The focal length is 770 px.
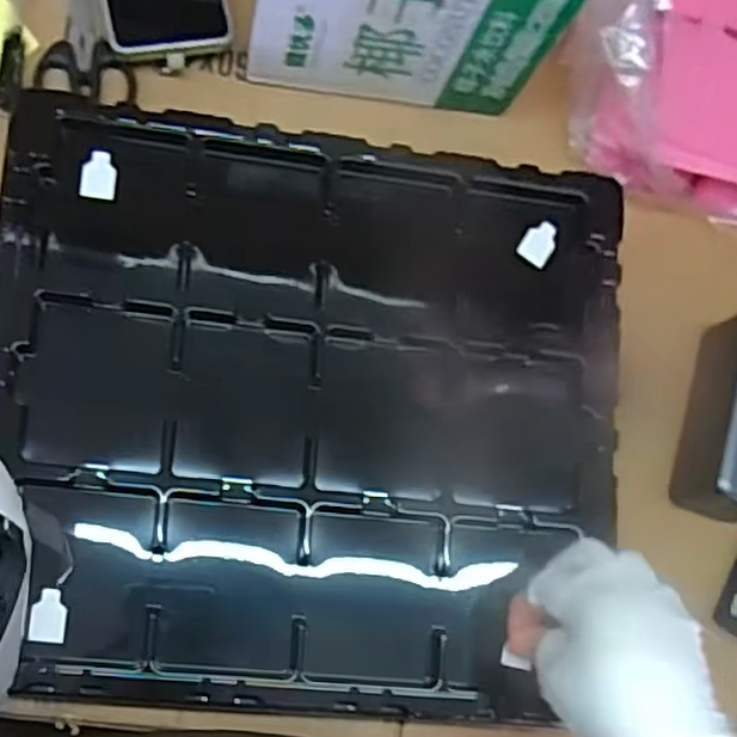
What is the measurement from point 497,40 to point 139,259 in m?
0.26

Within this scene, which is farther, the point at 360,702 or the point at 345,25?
the point at 345,25

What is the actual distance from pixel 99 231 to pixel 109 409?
4.10 inches

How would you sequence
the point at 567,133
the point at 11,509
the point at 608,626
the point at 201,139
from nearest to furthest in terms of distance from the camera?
the point at 11,509
the point at 608,626
the point at 201,139
the point at 567,133

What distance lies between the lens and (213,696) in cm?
38.4

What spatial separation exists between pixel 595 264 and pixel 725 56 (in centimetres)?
16.9

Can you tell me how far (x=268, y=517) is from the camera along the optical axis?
42.8cm

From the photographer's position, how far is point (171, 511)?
410mm

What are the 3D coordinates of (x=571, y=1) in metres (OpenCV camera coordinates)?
(0.105, -0.194, 0.492)

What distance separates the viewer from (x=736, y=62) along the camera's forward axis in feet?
1.92

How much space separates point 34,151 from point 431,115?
9.76 inches

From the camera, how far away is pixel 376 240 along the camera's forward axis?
495 mm

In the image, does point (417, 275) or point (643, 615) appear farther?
point (417, 275)

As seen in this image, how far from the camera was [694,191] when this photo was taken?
1.971 feet

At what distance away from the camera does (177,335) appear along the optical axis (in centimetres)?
44.1

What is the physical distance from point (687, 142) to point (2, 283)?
0.43 m

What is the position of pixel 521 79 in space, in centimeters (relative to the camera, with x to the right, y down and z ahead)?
(9.0, -17.6, 55.2)

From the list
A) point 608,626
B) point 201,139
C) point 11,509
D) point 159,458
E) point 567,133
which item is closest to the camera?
point 11,509

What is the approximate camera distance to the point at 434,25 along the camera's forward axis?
513 mm

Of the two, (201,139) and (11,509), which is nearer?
(11,509)

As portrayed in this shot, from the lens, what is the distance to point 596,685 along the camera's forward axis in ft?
1.21

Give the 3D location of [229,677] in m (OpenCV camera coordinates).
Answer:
(-0.075, 0.167, 0.388)

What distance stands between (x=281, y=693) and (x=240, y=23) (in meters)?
0.41
